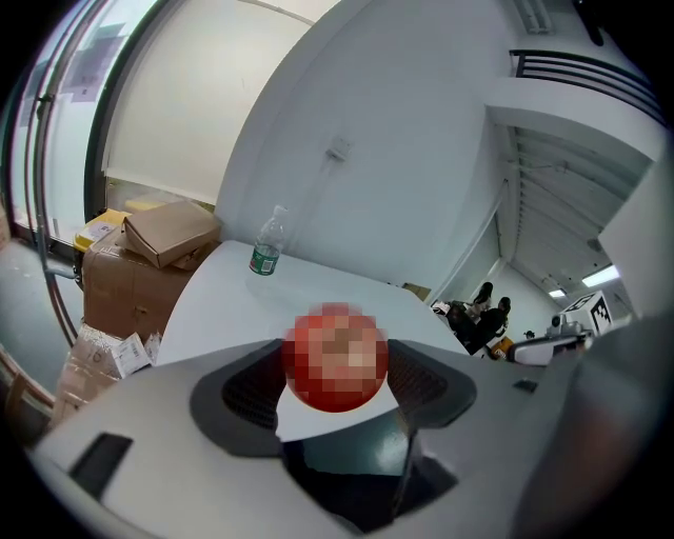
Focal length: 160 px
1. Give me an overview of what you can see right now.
My gripper is in front of a white table against a white wall, with a round red object between its dark fingers. A clear plastic bottle stands on the table, and cardboard boxes are piled to the left near a glass door or window. On the right, the room opens up to a sloped white ceiling with lights and some equipment.
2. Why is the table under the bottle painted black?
It isn't black; the table is white.
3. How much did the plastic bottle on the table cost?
I can't tell the bottle's price from the photo.
4. How much more distant from the viewpoint is point (308, 217) than point (223, 291)?
32.8 centimeters
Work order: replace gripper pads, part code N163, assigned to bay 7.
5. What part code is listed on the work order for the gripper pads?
The part code listed is N163.
